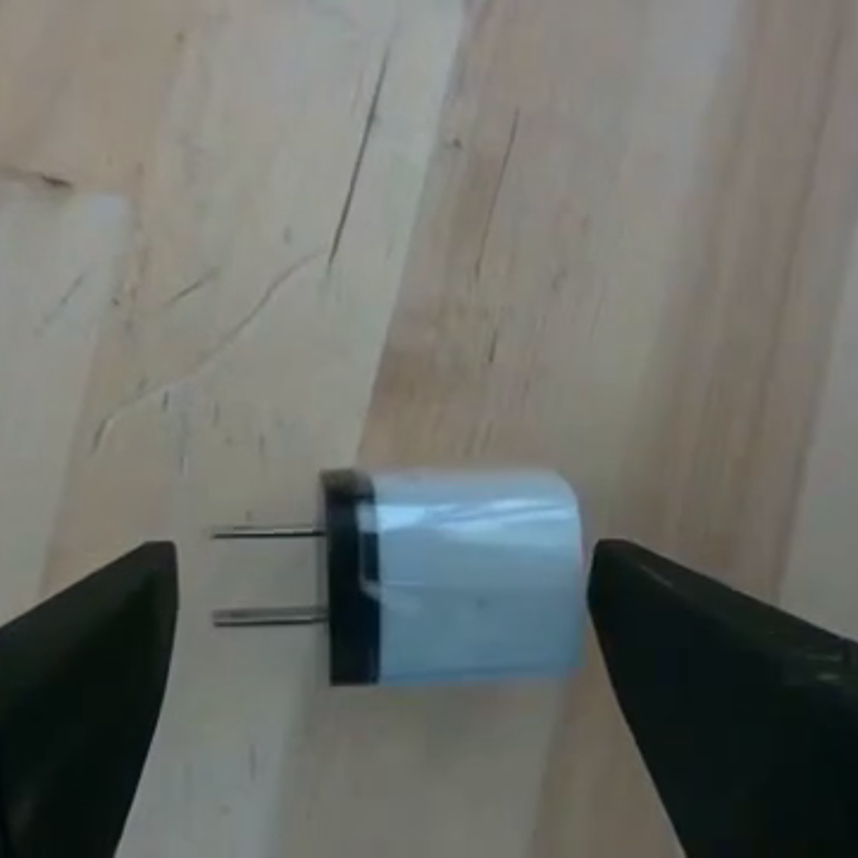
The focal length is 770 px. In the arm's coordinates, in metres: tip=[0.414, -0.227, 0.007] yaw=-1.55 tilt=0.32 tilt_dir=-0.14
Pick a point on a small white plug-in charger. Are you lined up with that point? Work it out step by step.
Small white plug-in charger: pixel (451, 580)
Going straight down, the gripper lands at: (390, 570)
Gap right in the picture: about 0.006 m
Gap up in the picture: about 0.001 m
Picture right, in the arm's axes = (cos(yaw), sin(yaw)) = (cos(-1.55), sin(-1.55)) = (0.021, -1.000)
Picture up, in the arm's axes = (-sin(yaw), cos(yaw)) = (1.000, 0.021)
Move = gap right * picture right + gap up * picture up = 0.006 * (0.021, -1.000) + 0.001 * (1.000, 0.021) = (0.001, -0.006) m
Target = tip + move = (0.414, -0.227) + (0.001, -0.006) = (0.415, -0.233) m
Distance to move = sqrt(0.001^2 + (-0.006)^2) = 0.006 m
Lined up (within 0.02 m)? 0.006 < 0.02, so yes
